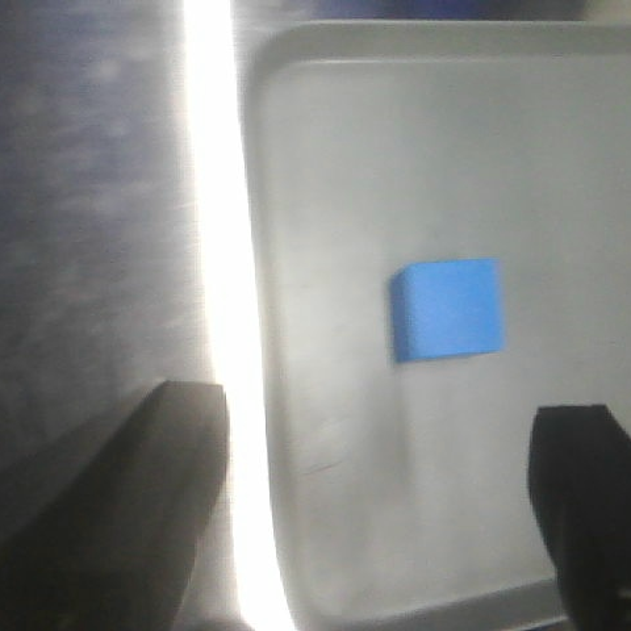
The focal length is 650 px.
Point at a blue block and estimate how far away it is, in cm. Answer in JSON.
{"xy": [444, 301], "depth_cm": 23.2}
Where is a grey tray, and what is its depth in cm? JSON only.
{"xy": [629, 167], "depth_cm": 30.2}
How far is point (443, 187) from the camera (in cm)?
27.7
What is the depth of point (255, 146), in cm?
26.3
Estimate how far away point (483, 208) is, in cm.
28.0
